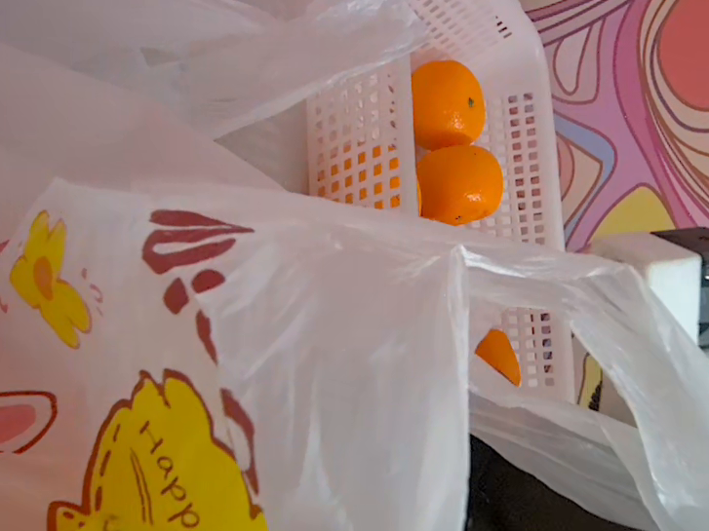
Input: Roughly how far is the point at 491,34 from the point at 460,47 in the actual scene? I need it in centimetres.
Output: 3
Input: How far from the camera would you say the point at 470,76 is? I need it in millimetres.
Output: 551
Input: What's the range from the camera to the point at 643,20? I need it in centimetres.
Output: 76
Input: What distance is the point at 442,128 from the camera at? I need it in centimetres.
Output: 54
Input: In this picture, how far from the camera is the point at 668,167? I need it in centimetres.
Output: 74
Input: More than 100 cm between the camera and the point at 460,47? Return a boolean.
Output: false
